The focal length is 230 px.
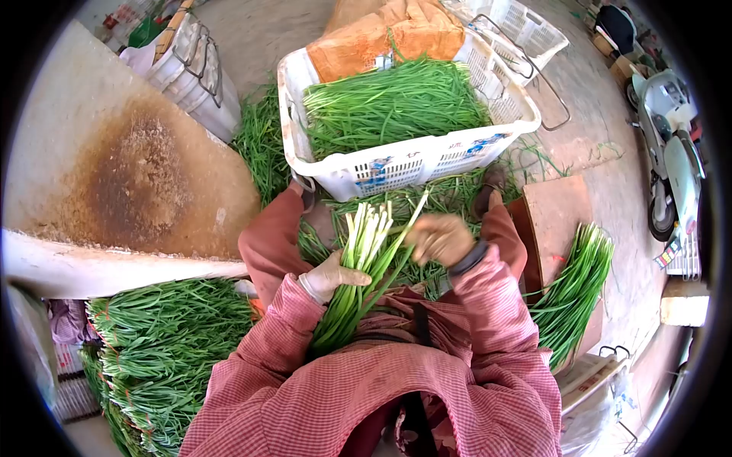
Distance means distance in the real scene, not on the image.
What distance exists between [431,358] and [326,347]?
19.3cm

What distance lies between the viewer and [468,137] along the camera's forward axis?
48.5 centimetres

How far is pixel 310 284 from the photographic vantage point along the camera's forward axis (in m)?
0.332

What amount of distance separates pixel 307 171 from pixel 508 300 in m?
0.449

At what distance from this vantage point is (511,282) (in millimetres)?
264

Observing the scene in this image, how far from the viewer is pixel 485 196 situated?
2.405 feet

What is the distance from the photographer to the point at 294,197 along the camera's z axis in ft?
2.269

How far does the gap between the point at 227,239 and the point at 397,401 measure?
1.668 feet

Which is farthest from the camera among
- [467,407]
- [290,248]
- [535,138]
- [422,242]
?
[535,138]

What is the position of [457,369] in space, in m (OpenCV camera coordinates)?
(0.111, 0.157, 0.215)

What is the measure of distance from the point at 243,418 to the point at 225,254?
408 millimetres

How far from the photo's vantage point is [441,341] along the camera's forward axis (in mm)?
388

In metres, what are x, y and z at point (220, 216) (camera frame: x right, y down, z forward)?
(-0.342, -0.036, 0.503)

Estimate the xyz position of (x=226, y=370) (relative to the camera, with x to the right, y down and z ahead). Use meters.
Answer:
(-0.183, 0.192, 0.240)

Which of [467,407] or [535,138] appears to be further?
[535,138]

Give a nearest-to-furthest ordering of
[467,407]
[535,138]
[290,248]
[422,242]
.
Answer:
[467,407] → [422,242] → [290,248] → [535,138]

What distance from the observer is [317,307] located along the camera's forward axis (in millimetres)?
326

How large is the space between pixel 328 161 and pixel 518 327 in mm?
461

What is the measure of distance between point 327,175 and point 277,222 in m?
0.164

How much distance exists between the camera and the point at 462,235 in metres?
0.283

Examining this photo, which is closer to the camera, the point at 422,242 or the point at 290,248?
the point at 422,242

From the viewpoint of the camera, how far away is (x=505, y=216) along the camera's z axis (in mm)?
554

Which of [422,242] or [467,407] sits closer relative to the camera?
[467,407]
